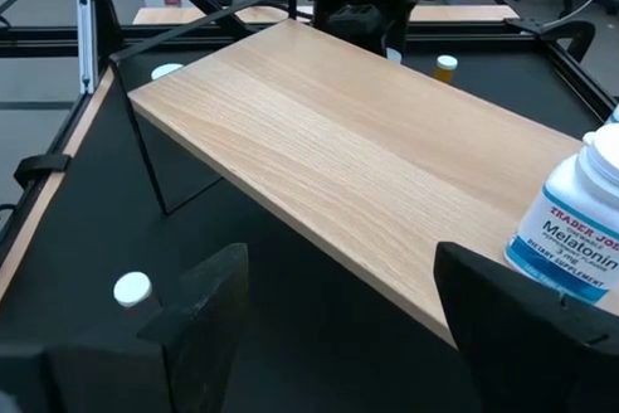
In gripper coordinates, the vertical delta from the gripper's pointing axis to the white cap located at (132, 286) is 12 cm down.
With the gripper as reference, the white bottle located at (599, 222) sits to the right.
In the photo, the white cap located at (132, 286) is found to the left of the gripper.
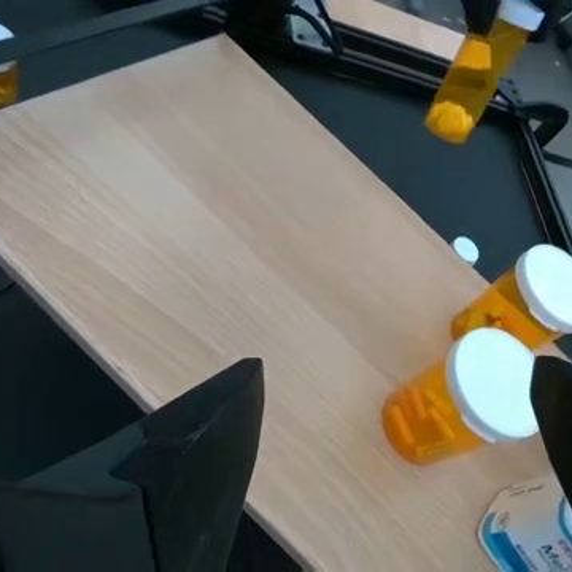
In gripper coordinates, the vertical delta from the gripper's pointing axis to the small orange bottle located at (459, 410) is 5 cm down.
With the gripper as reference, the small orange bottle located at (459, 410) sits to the right.
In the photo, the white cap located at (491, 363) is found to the right of the gripper.
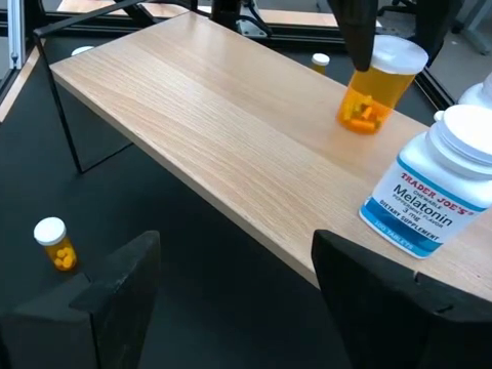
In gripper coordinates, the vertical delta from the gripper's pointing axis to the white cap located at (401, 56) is 6 cm up.
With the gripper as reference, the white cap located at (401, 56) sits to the right.
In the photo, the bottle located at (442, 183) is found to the right of the gripper.
